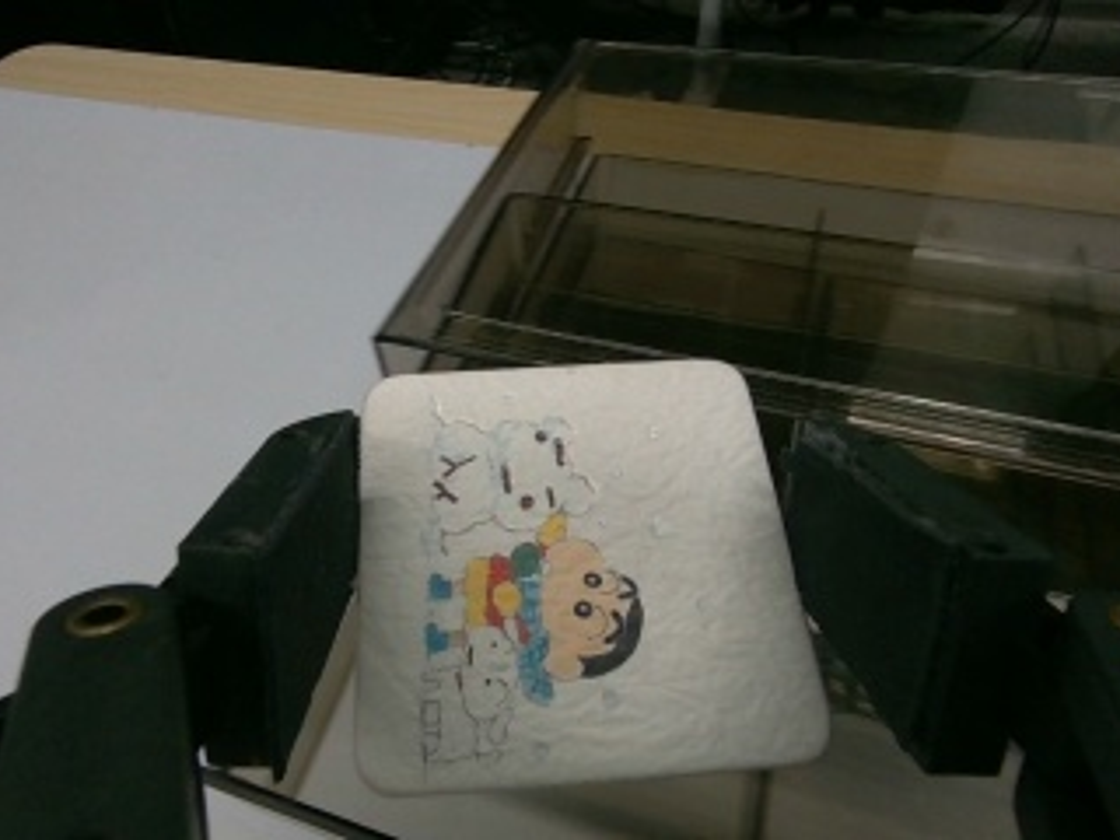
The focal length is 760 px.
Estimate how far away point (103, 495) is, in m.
0.26
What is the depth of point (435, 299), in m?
0.15
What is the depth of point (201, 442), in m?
0.27
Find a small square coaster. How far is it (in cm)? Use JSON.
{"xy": [586, 638], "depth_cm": 8.5}
